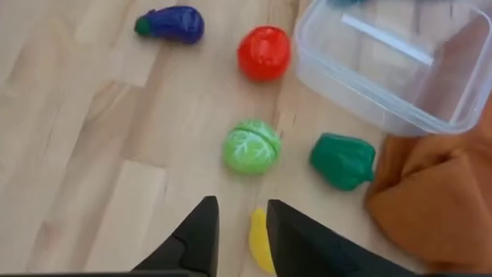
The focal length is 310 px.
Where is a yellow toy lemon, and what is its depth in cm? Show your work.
Position in the image: (259, 236)
Edge pixels: (254, 211), (263, 268)
Span in pixels = sqrt((263 - 254)^2 + (268 - 211)^2) = 58 px
Actual span ≈ 4.8 cm
Depth = focal length * actual span / span in pixels = 310 * 4.8 / 58 = 25.7 cm
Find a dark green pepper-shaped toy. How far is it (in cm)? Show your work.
Position in the image: (341, 155)
Edge pixels: (337, 187), (347, 136)
Span in pixels = sqrt((347 - 337)^2 + (187 - 136)^2) = 52 px
Actual span ≈ 4.7 cm
Depth = focal length * actual span / span in pixels = 310 * 4.7 / 52 = 28.0 cm
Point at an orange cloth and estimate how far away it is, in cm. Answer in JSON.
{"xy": [440, 196], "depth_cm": 24.3}
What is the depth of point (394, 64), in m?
0.342
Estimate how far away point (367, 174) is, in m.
0.263
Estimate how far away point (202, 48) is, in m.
0.335
